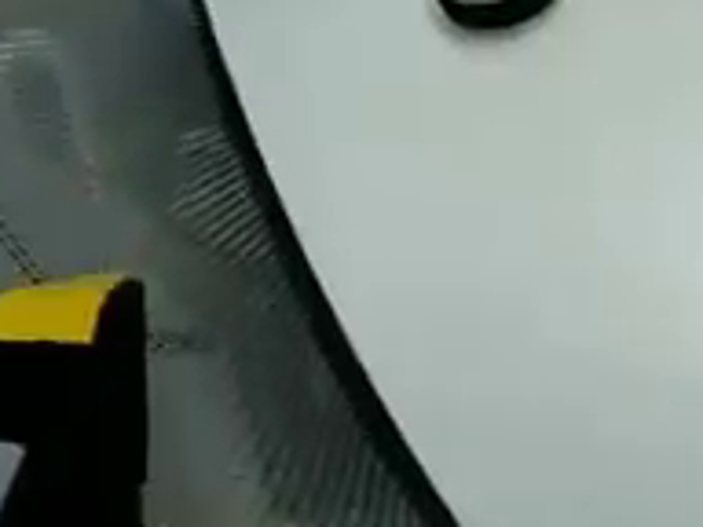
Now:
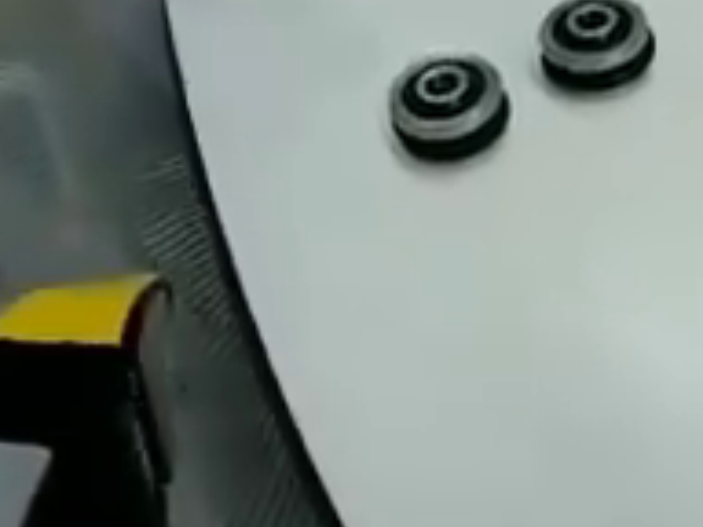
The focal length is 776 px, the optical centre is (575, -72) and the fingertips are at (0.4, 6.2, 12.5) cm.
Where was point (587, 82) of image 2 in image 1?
out of view
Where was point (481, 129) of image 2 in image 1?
out of view
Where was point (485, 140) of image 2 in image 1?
[537, 3]
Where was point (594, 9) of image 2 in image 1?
out of view
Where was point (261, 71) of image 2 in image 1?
out of view
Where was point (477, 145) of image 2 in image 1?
[529, 9]
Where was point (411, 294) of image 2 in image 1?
[467, 173]
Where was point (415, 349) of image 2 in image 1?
[475, 234]
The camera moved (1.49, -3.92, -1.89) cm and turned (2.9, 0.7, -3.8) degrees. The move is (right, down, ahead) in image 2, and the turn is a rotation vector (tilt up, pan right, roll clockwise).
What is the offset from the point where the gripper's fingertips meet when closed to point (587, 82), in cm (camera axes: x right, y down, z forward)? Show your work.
In image 1: out of view, so can't triangulate
Depth ~ 28.1 cm
Right of the camera = (x - centre x) * depth / focal length = (587 - 575) * 28.1 / 776 = 0.4 cm
Down from the camera = (y - centre y) * depth / focal length = (82 - (-72)) * 28.1 / 776 = 5.6 cm
Offset = (right, down, depth) - fingertips = (0.4, 5.6, 28.1) - (0.4, 6.2, 12.5) = (0.0, -0.6, 15.6) cm
Between the fingers? no
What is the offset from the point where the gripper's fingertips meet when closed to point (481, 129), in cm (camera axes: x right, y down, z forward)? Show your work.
In image 1: out of view, so can't triangulate
Depth ~ 25.9 cm
Right of the camera ~ -3.2 cm
Down from the camera ~ 6.9 cm
Offset = (right, down, depth) - fingertips = (-3.2, 6.9, 25.9) - (0.4, 6.2, 12.5) = (-3.6, 0.7, 13.4) cm
Between the fingers? no
